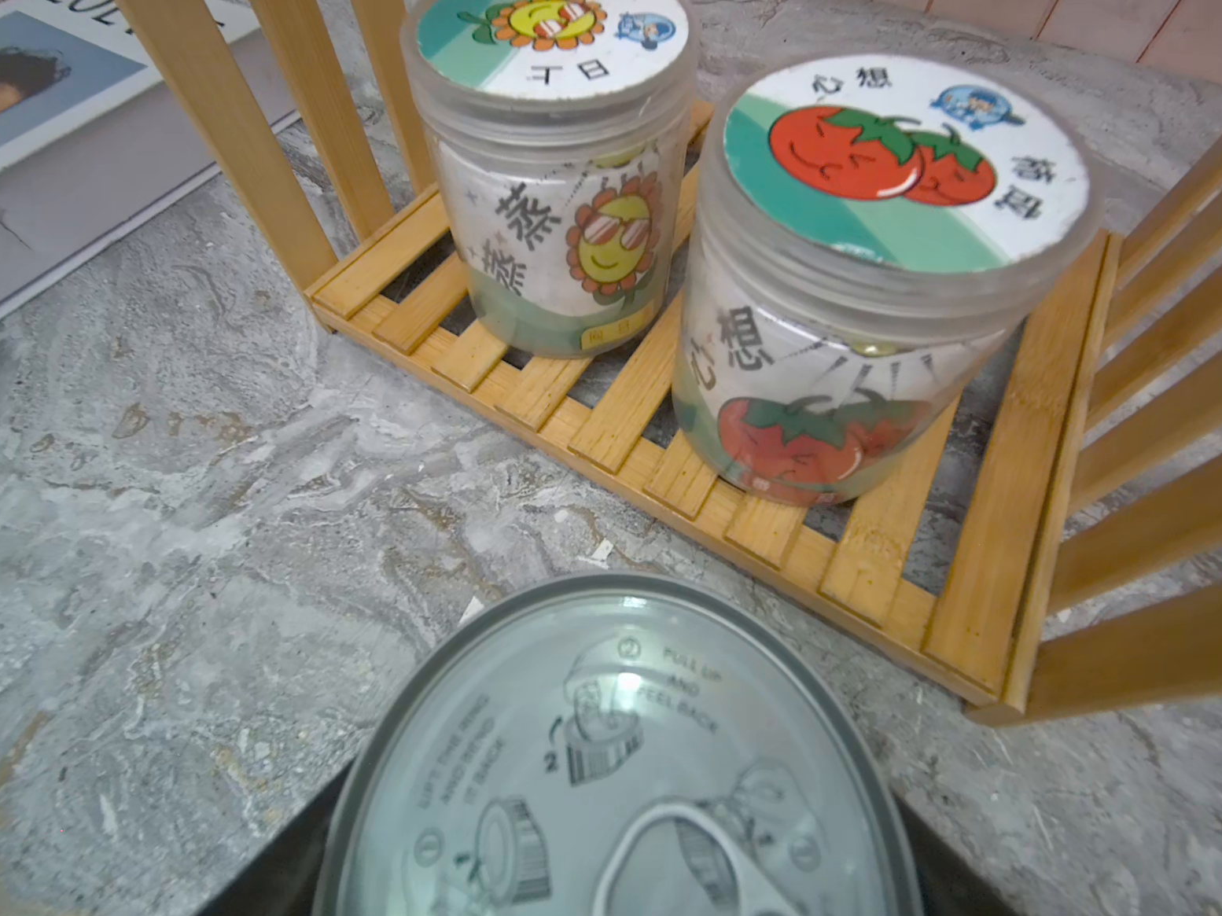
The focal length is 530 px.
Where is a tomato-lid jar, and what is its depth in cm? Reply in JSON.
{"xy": [899, 207], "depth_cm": 10.8}
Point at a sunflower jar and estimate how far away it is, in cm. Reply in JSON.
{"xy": [553, 86], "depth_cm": 13.1}
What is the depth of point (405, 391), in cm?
22.5
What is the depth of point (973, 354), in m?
0.118
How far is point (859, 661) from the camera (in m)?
0.171
